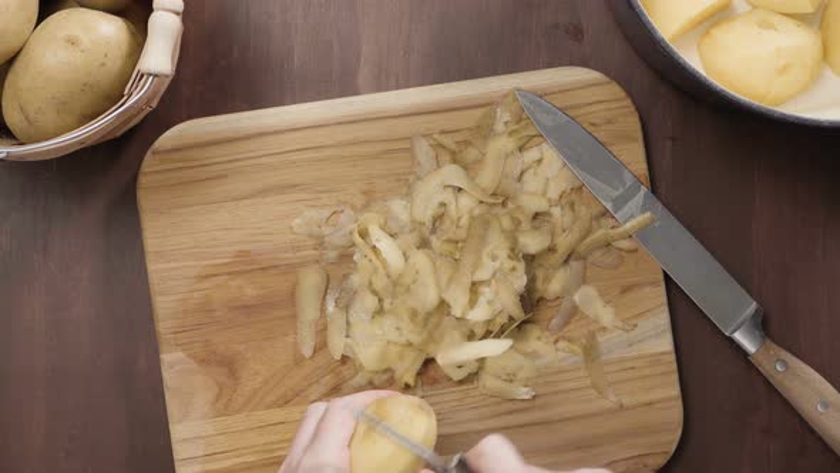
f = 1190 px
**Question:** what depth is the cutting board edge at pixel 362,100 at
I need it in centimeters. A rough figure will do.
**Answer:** 77

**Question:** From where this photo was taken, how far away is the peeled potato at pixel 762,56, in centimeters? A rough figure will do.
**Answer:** 68

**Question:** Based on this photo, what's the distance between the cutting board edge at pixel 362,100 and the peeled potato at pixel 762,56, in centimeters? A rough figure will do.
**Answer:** 25

